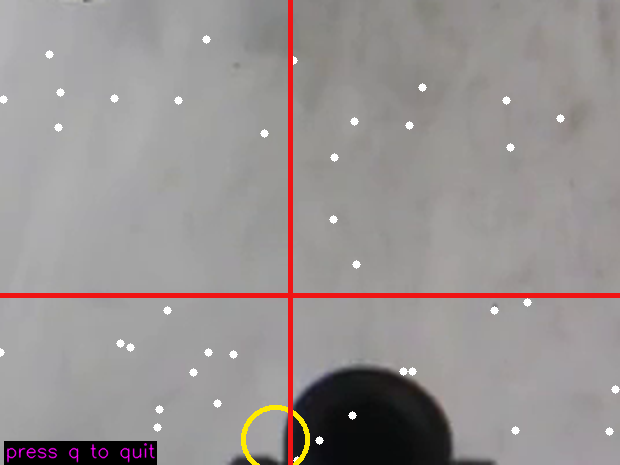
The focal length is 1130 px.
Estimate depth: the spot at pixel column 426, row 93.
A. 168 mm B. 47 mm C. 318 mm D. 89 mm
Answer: C. 318 mm
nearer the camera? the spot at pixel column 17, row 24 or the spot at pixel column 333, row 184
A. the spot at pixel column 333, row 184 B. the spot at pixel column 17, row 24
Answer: A. the spot at pixel column 333, row 184
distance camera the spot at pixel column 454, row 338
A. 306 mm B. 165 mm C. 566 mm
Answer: A. 306 mm
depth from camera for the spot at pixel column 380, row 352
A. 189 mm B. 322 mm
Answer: B. 322 mm
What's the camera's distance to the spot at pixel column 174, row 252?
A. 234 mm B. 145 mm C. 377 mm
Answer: C. 377 mm
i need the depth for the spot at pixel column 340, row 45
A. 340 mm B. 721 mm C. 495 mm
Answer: A. 340 mm
